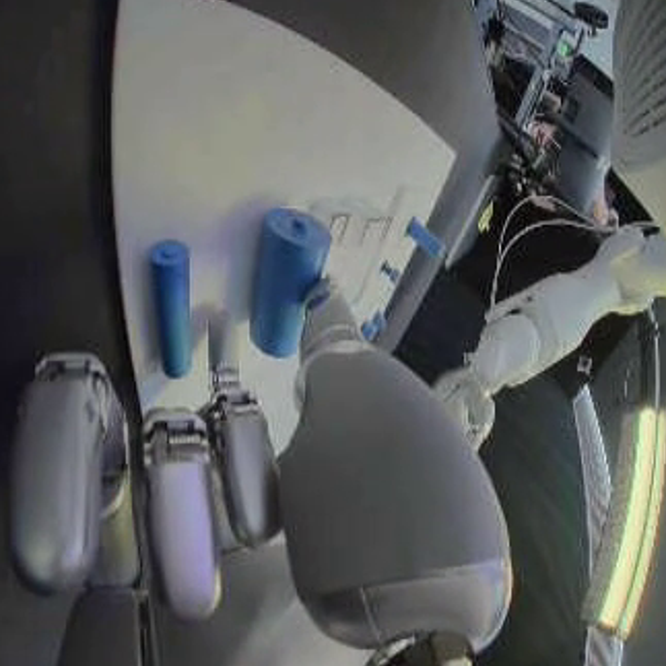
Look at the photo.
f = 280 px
For this image, determine the depth of the thin blue cylinder located at (170, 306). Measure in cm. Roughly is fine.
9
Is the point at (407, 81) at less than 28 centimetres from the camera?
Yes
How far is the point at (178, 81) from where the picture was taken in cm? Roughly is fine.
6
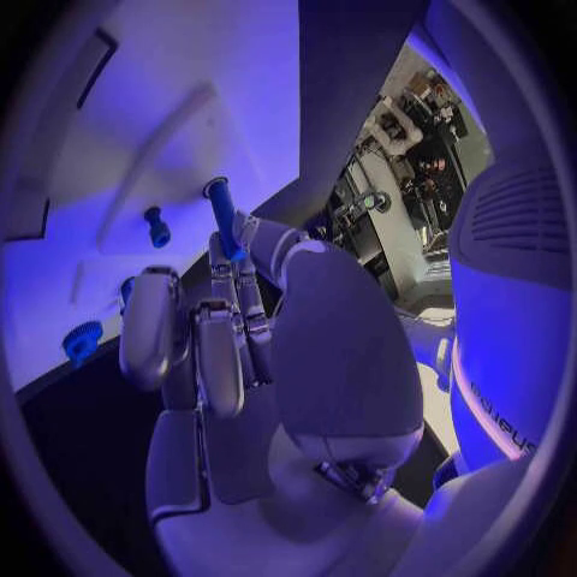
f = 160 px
For this image, determine the depth of the blue peg located at (221, 213). Measure in cm. Roughly is fine.
11
Is the point at (260, 208) at less than 40 centimetres from the camera?
Yes
How far is the point at (191, 243) from where the picture was taken in cm? Roughly is fine.
17
